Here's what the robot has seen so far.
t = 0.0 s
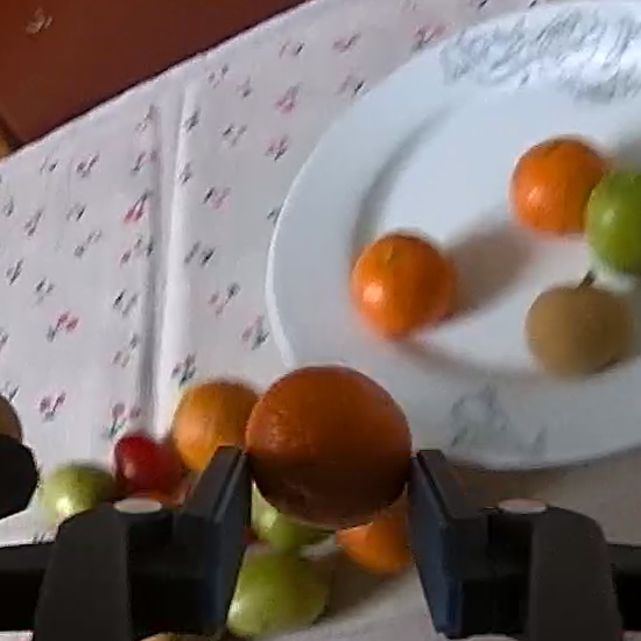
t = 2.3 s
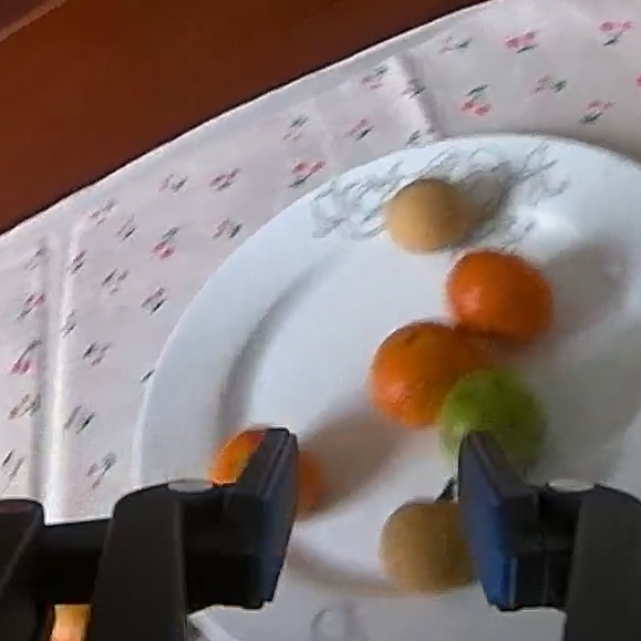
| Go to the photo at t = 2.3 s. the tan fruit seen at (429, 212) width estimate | 1.2in. |
